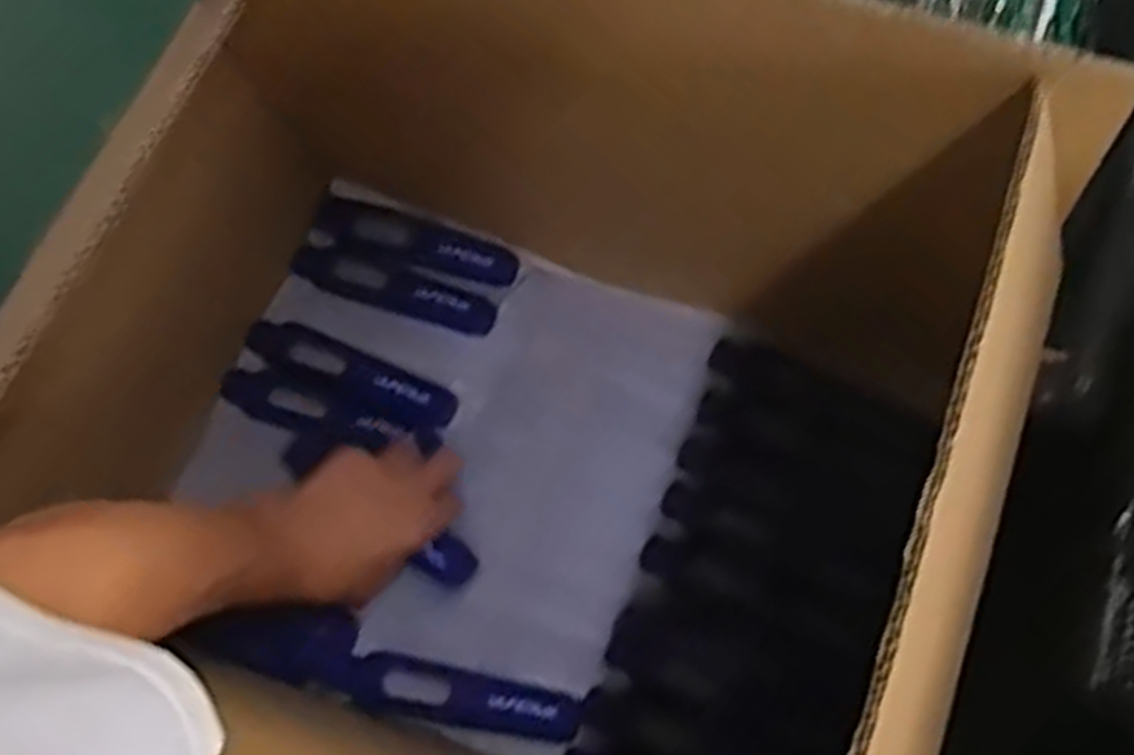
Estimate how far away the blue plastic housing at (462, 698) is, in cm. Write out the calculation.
Endpoints: (345, 672), (579, 728)
Real size ~ 16.3 cm
Size in pixels = sqrt((579 - 345)**2 + (728 - 672)**2) = 241 px
Focal length ~ 1130 px
Distance from the camera = focal length * real size / size in pixels = 1130 * 16.3 / 241 = 76.4 cm
